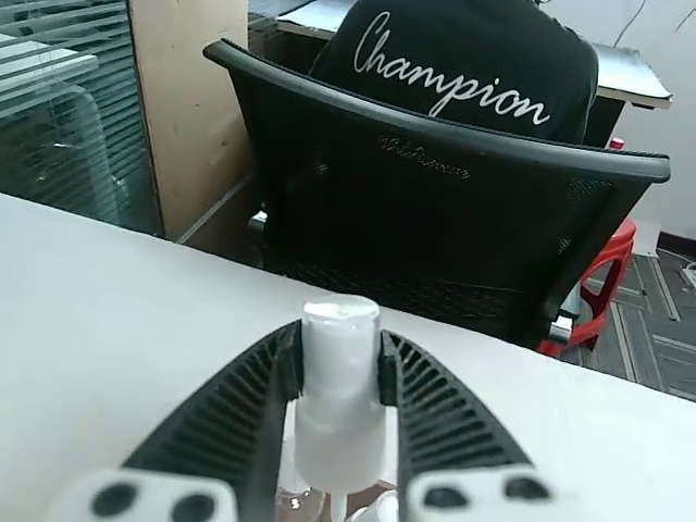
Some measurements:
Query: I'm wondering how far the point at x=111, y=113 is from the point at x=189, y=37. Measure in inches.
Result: 9.4
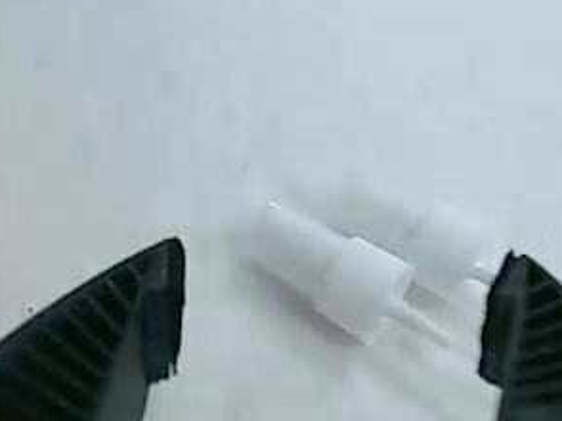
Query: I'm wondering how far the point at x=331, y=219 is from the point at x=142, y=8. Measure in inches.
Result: 4.0
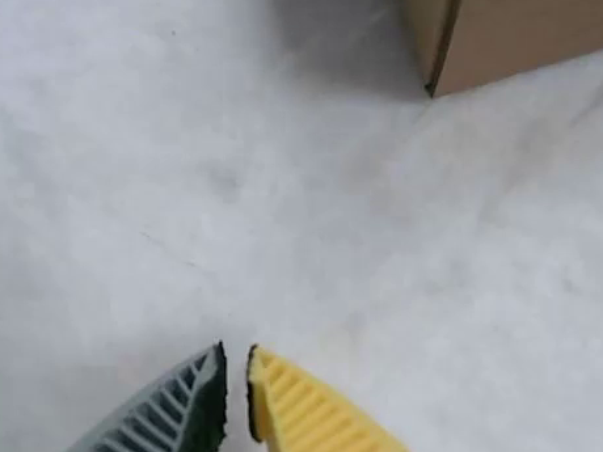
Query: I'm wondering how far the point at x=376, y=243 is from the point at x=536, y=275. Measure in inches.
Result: 1.5
